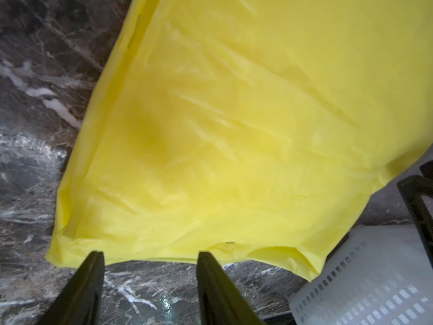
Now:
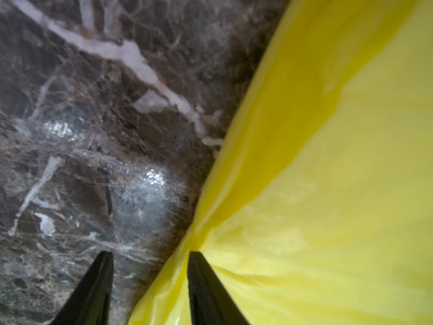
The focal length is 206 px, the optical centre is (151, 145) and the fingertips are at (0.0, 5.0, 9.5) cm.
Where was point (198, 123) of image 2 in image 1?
[13, 76]
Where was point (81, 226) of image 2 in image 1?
out of view
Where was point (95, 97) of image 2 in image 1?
out of view
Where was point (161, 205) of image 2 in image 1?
[21, 163]
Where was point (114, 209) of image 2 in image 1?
out of view
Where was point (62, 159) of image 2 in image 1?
out of view
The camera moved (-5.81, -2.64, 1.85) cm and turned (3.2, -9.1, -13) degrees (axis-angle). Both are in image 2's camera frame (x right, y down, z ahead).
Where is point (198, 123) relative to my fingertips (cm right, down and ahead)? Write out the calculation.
In image 1: (13, 76)
Lens distortion: small
With the camera's turn undone = (13, 76) rotated by (-3.2, 9.1, 13) degrees = (73, 71)
Shift in x = 73 - 198 = -125 px
Pixels from centre = 73 - 151 = -78 px
Depth = (focal length × move right - pixels from centre × move ahead) / shift = (206 × (-5.81) - (-78) × 1.85) / (-125) = (-1196.86 - (-144.3)) / (-125) = -1052.56 / (-125) = 8.4 cm
Right of the camera = (x - centre x) × depth / focal length = (198 - 151) × 8.4 / 206 = 1.9 cm
Down from the camera = (y - centre y) × depth / focal length = (123 - 145) × 8.4 / 206 = -0.9 cm
From the fingertips = (right, down, depth) - fingertips = (1.9, -0.9, 8.4) - (0.0, 5.0, 9.5) = (1.9, -5.9, -1.1) cm
If I closed now, would that point be between the fingertips? no
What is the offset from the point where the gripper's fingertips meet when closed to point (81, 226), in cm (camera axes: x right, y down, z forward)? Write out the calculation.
In image 1: out of view, so can't triangulate
Depth by eye ≈ 10.6 cm
Right of the camera ≈ -3.6 cm
Down from the camera ≈ 3.9 cm
From the fingertips = (right, down, depth) - fingertips = (-3.6, 3.9, 10.6) - (0.0, 5.0, 9.5) = (-3.6, -1.1, 1.1) cm
If I closed now, would that point be between the fingertips? maybe
